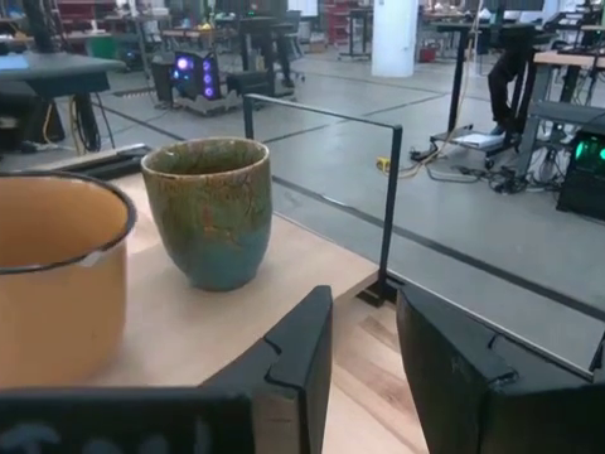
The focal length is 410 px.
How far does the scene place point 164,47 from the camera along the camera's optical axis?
5.147m

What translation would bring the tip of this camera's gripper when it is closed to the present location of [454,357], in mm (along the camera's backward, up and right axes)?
(41, -3, 9)

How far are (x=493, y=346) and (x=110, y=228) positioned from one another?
0.272 meters

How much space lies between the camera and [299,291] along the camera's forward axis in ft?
1.193

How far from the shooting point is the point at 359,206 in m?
2.564

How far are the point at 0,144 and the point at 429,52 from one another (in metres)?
6.070

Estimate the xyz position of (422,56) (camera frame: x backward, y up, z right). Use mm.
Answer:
(-5624, 2382, 1683)

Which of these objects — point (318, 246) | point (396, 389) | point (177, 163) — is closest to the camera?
point (396, 389)

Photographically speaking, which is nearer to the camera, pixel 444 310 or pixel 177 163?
pixel 444 310

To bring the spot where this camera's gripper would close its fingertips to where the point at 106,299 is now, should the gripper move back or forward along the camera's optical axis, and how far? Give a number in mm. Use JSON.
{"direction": "forward", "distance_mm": 152}

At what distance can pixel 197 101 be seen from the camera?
14.879ft

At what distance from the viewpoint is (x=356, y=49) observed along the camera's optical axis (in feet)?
19.139

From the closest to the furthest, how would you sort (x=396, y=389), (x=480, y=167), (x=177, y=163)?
1. (x=396, y=389)
2. (x=177, y=163)
3. (x=480, y=167)

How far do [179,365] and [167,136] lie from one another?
3735 mm

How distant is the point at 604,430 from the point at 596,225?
108.64 inches

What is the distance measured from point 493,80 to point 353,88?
241.0 centimetres

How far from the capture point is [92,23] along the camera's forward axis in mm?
5087

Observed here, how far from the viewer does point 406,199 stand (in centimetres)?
263.0

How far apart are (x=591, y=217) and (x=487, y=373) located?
2827mm

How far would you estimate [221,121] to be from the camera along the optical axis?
4142mm

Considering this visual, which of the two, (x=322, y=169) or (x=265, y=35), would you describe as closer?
(x=322, y=169)

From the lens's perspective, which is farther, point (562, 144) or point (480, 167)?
point (480, 167)

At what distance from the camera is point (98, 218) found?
29.1 centimetres

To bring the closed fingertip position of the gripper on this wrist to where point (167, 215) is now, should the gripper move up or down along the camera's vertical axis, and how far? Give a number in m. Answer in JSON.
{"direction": "up", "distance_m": 0.028}

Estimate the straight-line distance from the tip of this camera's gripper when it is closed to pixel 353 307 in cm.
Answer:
30.3

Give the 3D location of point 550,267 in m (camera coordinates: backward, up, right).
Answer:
(-1.905, -0.198, 1.197)

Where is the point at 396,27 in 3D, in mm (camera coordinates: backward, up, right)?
(-4976, 2457, 1158)
